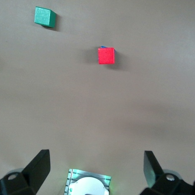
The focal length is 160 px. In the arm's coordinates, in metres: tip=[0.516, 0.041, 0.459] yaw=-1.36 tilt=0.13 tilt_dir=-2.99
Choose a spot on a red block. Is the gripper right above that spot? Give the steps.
Red block: at (106, 56)
Going straight down, the gripper lands at: (106, 82)
Error right in the image: about 0.003 m
Error up in the image: about 0.096 m
Image right, in the arm's axes = (cos(yaw), sin(yaw)) = (cos(-1.36), sin(-1.36)) = (0.209, -0.978)
Image up, in the arm's axes = (-sin(yaw), cos(yaw)) = (0.978, 0.209)
Move = error right * image right + error up * image up = 0.003 * (0.209, -0.978) + 0.096 * (0.978, 0.209) = (0.095, 0.017) m
Goal = tip + move = (0.516, 0.041) + (0.095, 0.017) = (0.611, 0.058) m
Length of the move = sqrt(0.095^2 + 0.017^2) = 0.097 m
Lined up (within 0.02 m)? 0.097 >= 0.02, so no
